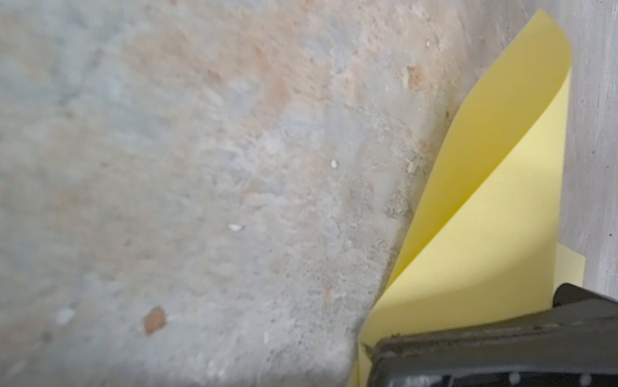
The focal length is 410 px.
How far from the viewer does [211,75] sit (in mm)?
67

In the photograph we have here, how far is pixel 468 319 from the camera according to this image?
100 mm

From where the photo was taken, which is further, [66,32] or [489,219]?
[489,219]

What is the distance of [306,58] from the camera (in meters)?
0.080

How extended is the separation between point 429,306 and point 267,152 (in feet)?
0.178

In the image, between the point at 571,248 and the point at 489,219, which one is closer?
the point at 489,219

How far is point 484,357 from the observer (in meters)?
0.085

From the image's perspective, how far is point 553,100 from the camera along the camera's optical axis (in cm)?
10.5

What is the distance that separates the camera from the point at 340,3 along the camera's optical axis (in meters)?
0.086

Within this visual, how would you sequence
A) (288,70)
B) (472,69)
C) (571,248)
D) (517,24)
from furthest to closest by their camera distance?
(571,248), (517,24), (472,69), (288,70)

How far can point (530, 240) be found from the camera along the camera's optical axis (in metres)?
0.104

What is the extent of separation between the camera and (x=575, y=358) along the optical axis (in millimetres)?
83

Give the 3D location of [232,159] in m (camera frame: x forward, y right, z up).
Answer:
(0.070, -0.012, 0.005)

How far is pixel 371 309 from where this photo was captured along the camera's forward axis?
0.093 meters

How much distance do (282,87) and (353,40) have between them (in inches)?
0.91

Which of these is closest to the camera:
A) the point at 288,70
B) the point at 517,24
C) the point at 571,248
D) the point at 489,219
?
the point at 288,70

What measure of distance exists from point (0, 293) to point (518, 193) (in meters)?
0.105

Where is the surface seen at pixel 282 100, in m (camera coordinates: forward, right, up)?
(0.077, -0.004, 0.016)

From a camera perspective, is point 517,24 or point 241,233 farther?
point 517,24

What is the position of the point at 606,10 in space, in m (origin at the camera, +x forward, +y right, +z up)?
(0.291, 0.230, 0.132)

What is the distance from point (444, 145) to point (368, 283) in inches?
1.75

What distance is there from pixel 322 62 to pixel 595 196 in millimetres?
309

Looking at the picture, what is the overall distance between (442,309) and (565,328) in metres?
0.029
